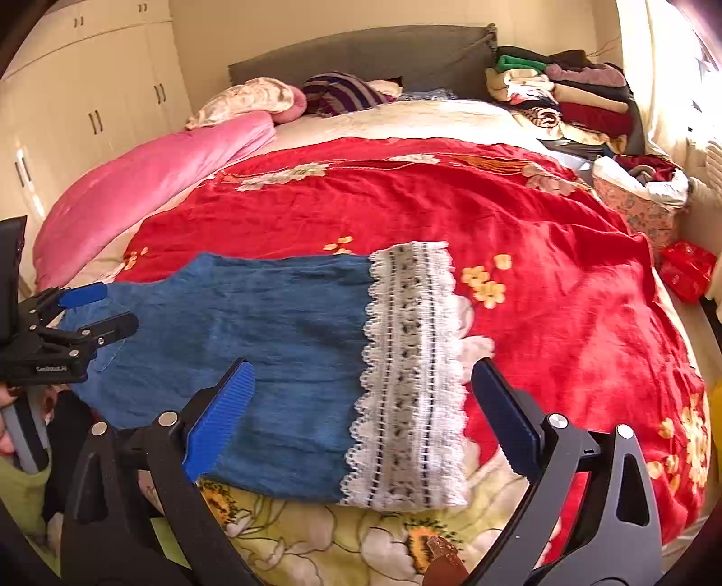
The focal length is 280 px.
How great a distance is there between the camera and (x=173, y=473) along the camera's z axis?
45 millimetres

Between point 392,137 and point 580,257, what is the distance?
556mm

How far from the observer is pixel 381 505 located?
111mm

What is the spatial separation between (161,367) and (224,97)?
4.390 feet

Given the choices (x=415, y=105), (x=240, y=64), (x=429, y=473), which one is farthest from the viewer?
(x=240, y=64)

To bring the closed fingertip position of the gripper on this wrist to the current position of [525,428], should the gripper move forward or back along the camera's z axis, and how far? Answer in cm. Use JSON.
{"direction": "back", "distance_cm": 6.6}

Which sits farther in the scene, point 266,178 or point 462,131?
point 462,131

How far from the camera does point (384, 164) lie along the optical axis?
47.1cm

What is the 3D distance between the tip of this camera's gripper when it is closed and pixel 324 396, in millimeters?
66

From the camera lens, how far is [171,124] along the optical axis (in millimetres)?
1937

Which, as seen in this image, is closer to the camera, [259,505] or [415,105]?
[259,505]

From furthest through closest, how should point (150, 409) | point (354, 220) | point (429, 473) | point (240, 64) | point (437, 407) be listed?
1. point (240, 64)
2. point (354, 220)
3. point (150, 409)
4. point (437, 407)
5. point (429, 473)

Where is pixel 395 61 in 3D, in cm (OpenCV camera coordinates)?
(24.4, -157.0, 145.0)

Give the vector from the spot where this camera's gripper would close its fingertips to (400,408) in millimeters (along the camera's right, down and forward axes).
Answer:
(23, 37, 27)

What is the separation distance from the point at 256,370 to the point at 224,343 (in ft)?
0.14

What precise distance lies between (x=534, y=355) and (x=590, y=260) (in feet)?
0.56

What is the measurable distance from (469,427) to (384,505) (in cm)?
7.2

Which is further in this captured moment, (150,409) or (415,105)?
(415,105)

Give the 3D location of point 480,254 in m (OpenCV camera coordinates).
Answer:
(0.116, -0.033, 0.249)

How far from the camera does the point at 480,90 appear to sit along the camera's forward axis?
1.42 m

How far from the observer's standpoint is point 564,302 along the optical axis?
0.642 feet

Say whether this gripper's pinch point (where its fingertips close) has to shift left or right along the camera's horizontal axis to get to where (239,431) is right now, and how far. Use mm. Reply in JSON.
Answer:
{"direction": "left", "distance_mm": 85}

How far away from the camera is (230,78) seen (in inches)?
67.72

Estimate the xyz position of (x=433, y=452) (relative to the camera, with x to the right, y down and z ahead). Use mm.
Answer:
(38, 86, 124)

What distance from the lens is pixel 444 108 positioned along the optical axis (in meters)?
1.10

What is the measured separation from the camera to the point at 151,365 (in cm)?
20.9

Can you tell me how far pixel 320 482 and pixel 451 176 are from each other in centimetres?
41.0
